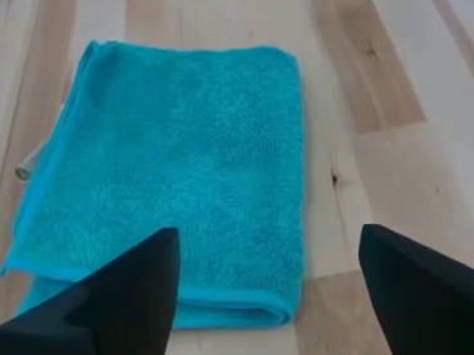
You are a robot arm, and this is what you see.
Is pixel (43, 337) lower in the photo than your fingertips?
Yes.
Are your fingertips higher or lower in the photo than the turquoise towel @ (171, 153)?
The fingertips are lower in the photo.
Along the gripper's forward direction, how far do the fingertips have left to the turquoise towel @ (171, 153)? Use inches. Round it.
Roughly 6in ahead of the tips.
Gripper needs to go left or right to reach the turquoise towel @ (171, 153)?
Left for the turquoise towel @ (171, 153).
